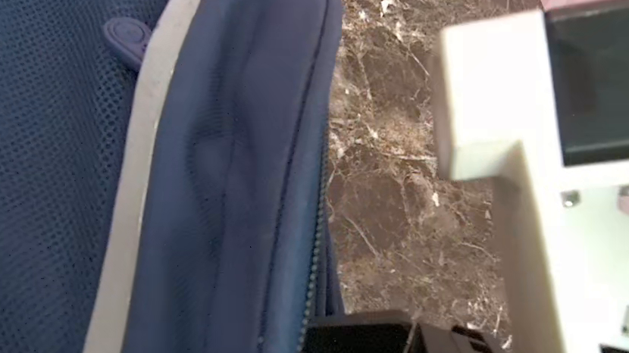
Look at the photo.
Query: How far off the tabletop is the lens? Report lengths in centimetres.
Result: 27.3 centimetres.
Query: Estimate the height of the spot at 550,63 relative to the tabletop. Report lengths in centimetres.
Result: 22.8 centimetres.
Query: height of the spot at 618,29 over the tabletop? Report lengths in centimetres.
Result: 23.7 centimetres.
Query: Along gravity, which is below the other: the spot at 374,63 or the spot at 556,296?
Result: The spot at 374,63.
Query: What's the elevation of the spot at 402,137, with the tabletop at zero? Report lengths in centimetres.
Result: 0.0 centimetres.
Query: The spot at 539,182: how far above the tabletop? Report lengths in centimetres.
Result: 22.1 centimetres.
